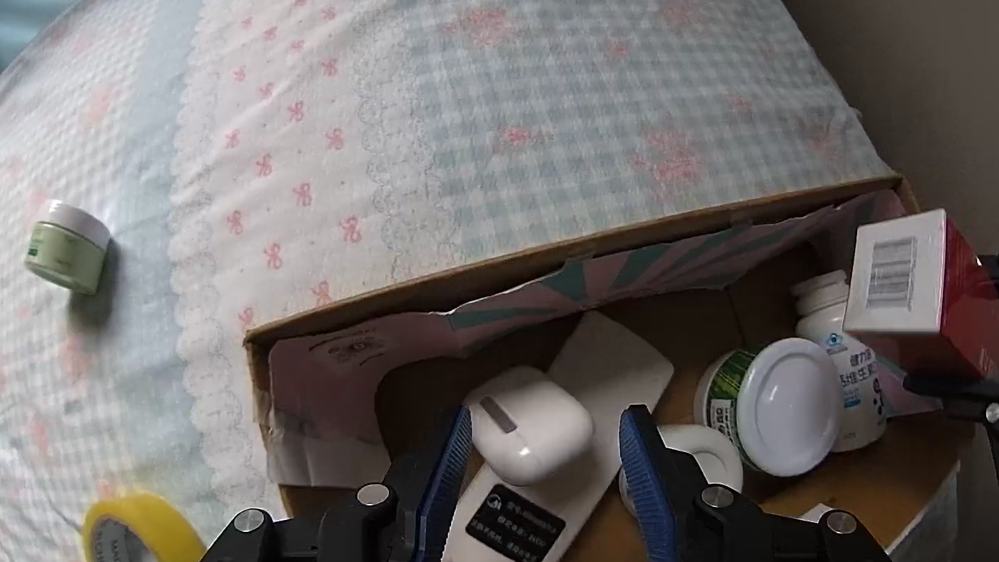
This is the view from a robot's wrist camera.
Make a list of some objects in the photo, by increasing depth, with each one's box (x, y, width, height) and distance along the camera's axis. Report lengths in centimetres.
white tape roll: [617, 424, 126, 92]; 17.8 cm
green jar with white lid: [694, 337, 148, 140]; 18.0 cm
white pill bottle: [791, 270, 95, 182]; 21.5 cm

